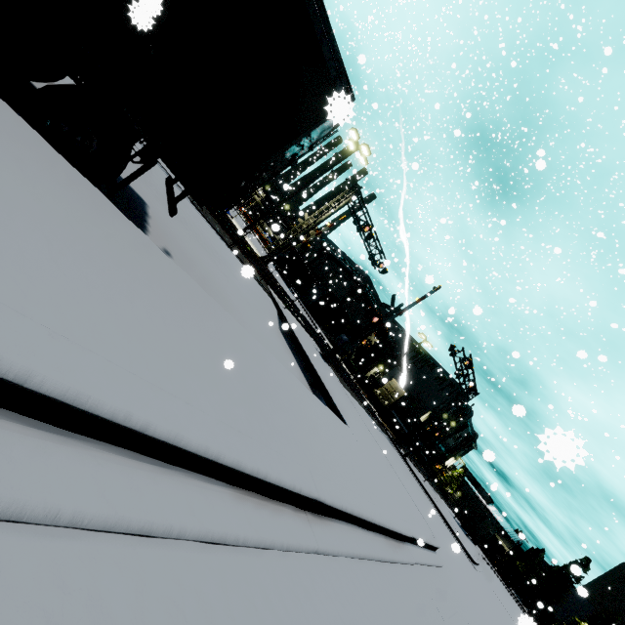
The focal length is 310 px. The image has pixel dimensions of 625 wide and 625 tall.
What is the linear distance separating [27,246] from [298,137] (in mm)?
3928

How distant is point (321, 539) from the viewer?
3.31 m

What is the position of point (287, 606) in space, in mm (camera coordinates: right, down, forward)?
(-184, 2171, 2305)

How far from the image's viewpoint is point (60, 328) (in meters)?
1.68

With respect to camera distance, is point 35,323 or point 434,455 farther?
point 434,455

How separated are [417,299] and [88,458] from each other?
16.9 metres

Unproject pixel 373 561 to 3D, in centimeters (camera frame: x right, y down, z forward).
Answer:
(89, 363, 456)

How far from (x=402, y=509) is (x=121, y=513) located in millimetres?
8605

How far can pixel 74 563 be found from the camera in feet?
4.34

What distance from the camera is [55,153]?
3.03 metres

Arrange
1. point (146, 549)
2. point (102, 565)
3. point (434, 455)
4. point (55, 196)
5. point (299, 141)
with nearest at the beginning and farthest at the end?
point (102, 565) → point (146, 549) → point (55, 196) → point (299, 141) → point (434, 455)

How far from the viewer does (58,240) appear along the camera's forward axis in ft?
7.10

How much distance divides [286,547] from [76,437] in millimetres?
2004

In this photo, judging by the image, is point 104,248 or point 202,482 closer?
point 202,482

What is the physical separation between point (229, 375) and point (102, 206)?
218cm

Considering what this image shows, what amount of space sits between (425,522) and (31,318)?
1272 cm

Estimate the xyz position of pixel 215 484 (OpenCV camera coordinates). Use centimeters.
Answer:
(-73, 129, 234)

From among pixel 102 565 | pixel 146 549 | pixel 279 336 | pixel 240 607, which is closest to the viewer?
pixel 102 565

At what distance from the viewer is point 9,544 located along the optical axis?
46.3 inches

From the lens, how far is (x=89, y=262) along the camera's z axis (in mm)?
2369

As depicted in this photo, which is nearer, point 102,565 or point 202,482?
point 102,565

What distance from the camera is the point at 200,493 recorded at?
2.13 m

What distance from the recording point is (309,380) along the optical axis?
36.5 ft
